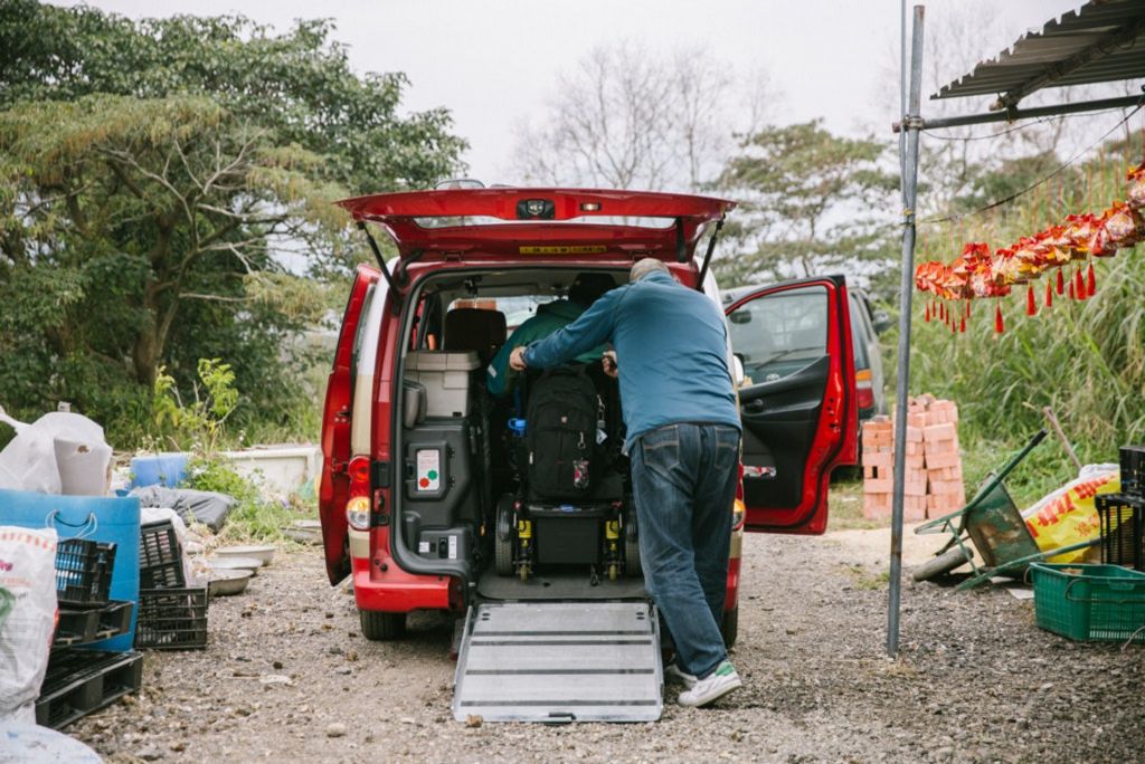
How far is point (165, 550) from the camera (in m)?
5.484
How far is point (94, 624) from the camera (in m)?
4.289
